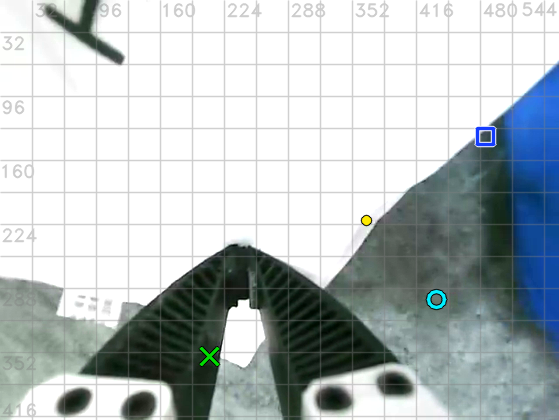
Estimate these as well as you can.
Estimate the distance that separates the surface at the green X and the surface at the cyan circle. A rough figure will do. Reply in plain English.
Looks like 7 centimetres.
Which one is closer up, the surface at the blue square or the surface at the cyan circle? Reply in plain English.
The surface at the blue square sits closer.
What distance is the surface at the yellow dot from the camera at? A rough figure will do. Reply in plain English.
It's 11 centimetres away.
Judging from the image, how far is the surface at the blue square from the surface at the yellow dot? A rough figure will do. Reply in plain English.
Best guess: 3 centimetres.
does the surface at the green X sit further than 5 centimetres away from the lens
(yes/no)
yes
